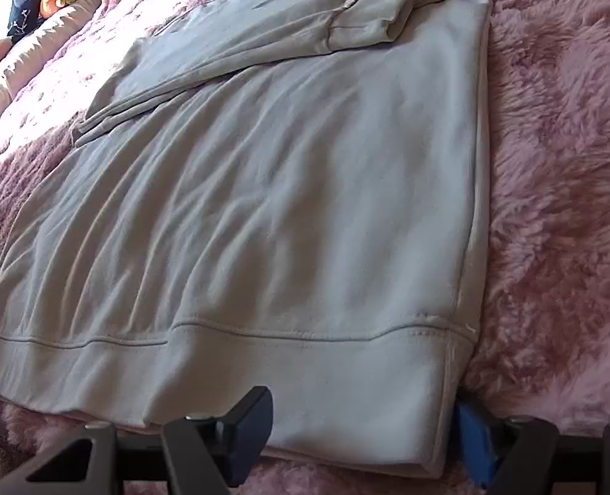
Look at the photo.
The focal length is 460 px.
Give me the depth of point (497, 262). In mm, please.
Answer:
165
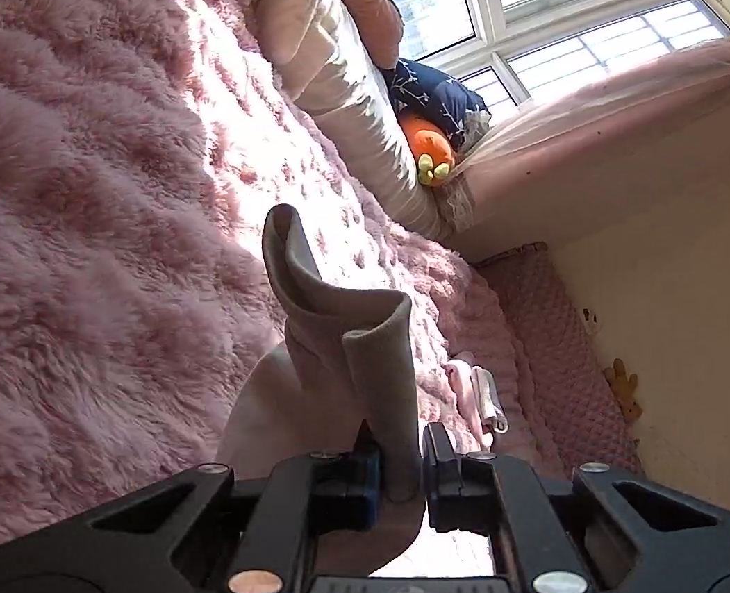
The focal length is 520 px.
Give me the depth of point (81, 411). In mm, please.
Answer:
205
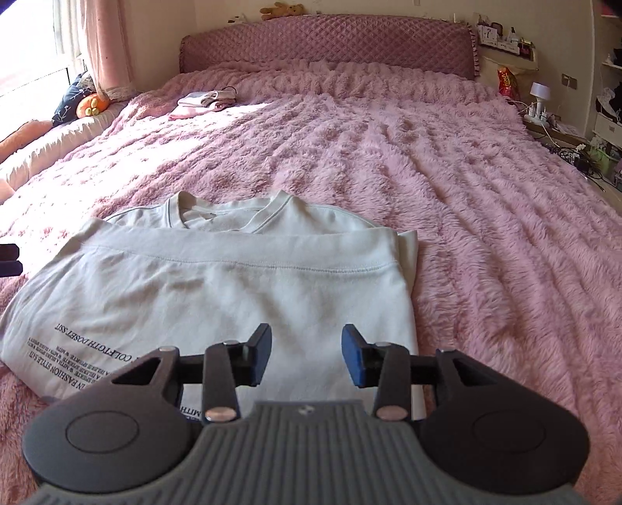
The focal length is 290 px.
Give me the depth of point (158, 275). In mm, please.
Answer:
290
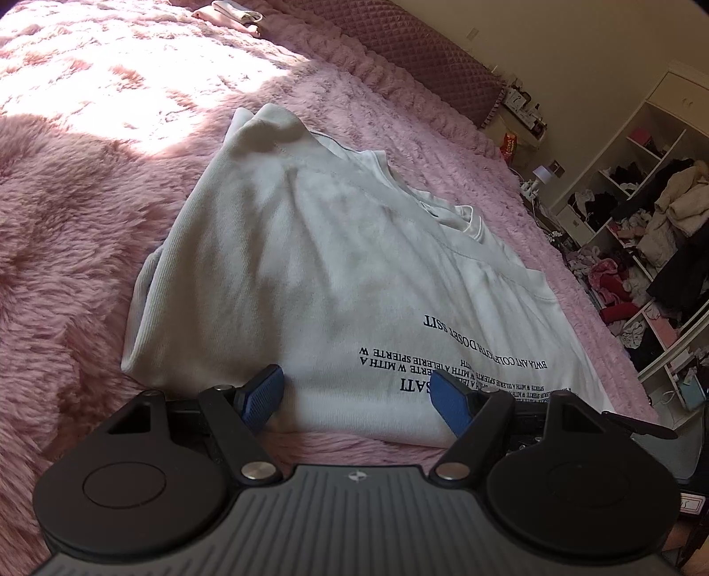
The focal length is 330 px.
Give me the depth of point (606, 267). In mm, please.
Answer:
1992
